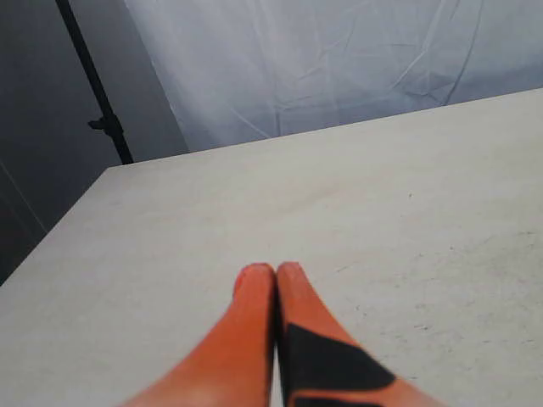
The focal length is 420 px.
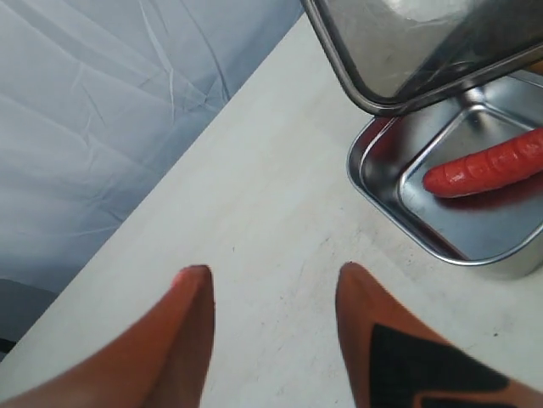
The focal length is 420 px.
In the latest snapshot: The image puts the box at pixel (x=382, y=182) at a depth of 34.9 centimeters.
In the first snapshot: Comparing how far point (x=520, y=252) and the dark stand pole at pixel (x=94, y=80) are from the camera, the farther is the dark stand pole at pixel (x=94, y=80).
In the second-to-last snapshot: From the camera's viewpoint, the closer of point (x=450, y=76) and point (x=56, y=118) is point (x=450, y=76).
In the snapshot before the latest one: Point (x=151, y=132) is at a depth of 77.1 centimeters.
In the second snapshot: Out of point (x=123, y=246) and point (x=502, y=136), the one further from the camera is point (x=123, y=246).
